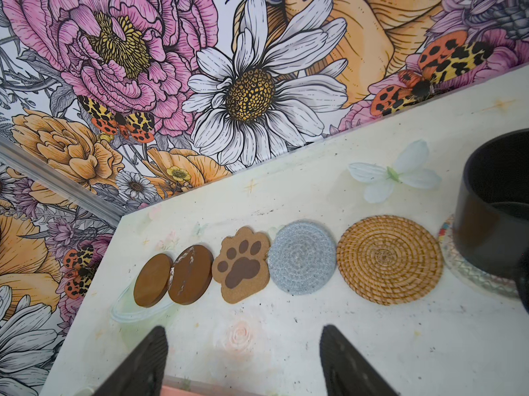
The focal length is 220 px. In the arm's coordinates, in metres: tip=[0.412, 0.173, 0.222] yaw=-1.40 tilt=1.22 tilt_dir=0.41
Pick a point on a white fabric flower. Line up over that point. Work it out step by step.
White fabric flower: pixel (259, 112)
Going straight down, the gripper lands at: (349, 375)
Gap right in the picture ≈ -0.033 m
Gap up in the picture ≈ 0.387 m
Picture right, in the arm's axes = (cos(yaw), sin(yaw)) = (cos(-1.40), sin(-1.40)) = (0.170, -0.985)
Picture up, in the arm's axes = (-sin(yaw), cos(yaw)) = (0.985, 0.170)
Move = gap right × picture right + gap up × picture up = -0.033 × (0.170, -0.985) + 0.387 × (0.985, 0.170) = (0.376, 0.098) m
Target = tip + move = (0.412, 0.173) + (0.376, 0.098) = (0.788, 0.271) m
Length of the move = √(0.376² + 0.098²) = 0.389 m
Lined up before the move (within 0.02 m)? 0.389 ≥ 0.02, so no
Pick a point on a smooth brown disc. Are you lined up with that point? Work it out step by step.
Smooth brown disc: pixel (151, 285)
Going straight down, the gripper lands at: (349, 375)
Gap right in the picture ≈ -0.354 m
Gap up in the picture ≈ 0.165 m
Picture right, in the arm's axes = (cos(yaw), sin(yaw)) = (cos(-1.40), sin(-1.40)) = (0.170, -0.985)
Picture up, in the arm's axes = (-sin(yaw), cos(yaw)) = (0.985, 0.170)
Move = gap right × picture right + gap up × picture up = -0.354 × (0.170, -0.985) + 0.165 × (0.985, 0.170) = (0.102, 0.377) m
Target = tip + move = (0.412, 0.173) + (0.102, 0.377) = (0.514, 0.550) m
Length of the move = √(0.102² + 0.377²) = 0.391 m
Lined up (within 0.02 m)? 0.391 ≥ 0.02, so no
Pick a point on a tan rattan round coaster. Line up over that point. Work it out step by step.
Tan rattan round coaster: pixel (387, 252)
Going straight down, the gripper lands at: (349, 375)
Gap right in the picture ≈ 0.079 m
Gap up in the picture ≈ 0.111 m
Picture right, in the arm's axes = (cos(yaw), sin(yaw)) = (cos(-1.40), sin(-1.40)) = (0.170, -0.985)
Picture up, in the arm's axes = (-sin(yaw), cos(yaw)) = (0.985, 0.170)
Move = gap right × picture right + gap up × picture up = 0.079 × (0.170, -0.985) + 0.111 × (0.985, 0.170) = (0.123, -0.059) m
Target = tip + move = (0.412, 0.173) + (0.123, -0.059) = (0.535, 0.114) m
Length of the move = √(0.123² + (-0.059)²) = 0.136 m
Lined up before the move (within 0.02 m)? 0.136 ≥ 0.02, so no
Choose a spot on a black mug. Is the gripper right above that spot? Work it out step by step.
Black mug: pixel (507, 184)
Going straight down, the gripper lands at: (349, 375)
Gap right in the picture ≈ 0.188 m
Gap up in the picture ≈ 0.126 m
Picture right, in the arm's axes = (cos(yaw), sin(yaw)) = (cos(-1.40), sin(-1.40)) = (0.170, -0.985)
Picture up, in the arm's axes = (-sin(yaw), cos(yaw)) = (0.985, 0.170)
Move = gap right × picture right + gap up × picture up = 0.188 × (0.170, -0.985) + 0.126 × (0.985, 0.170) = (0.156, -0.164) m
Target = tip + move = (0.412, 0.173) + (0.156, -0.164) = (0.568, 0.009) m
Length of the move = √(0.156² + (-0.164)²) = 0.226 m
Lined up (within 0.02 m)? 0.226 ≥ 0.02, so no
